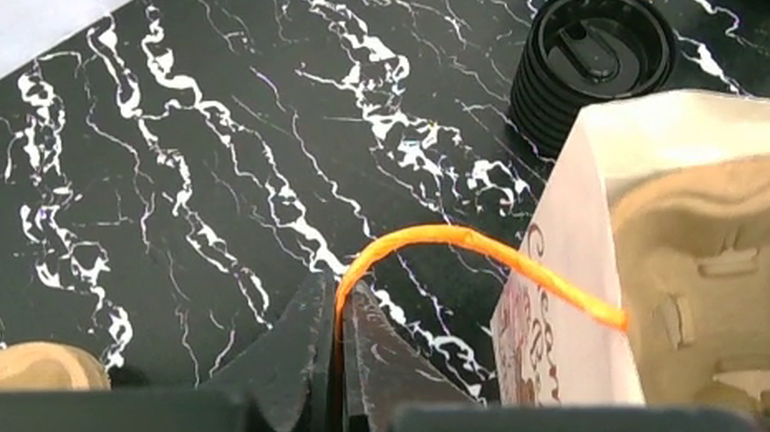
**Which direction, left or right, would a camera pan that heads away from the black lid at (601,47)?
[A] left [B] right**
A

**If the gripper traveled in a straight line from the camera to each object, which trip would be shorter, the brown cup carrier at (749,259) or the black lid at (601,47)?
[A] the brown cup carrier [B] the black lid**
A

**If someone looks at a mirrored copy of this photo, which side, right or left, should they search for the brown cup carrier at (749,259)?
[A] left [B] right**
A

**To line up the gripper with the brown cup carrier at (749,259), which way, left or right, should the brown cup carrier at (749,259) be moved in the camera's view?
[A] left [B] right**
A

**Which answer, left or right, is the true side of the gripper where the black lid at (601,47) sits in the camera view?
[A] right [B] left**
A

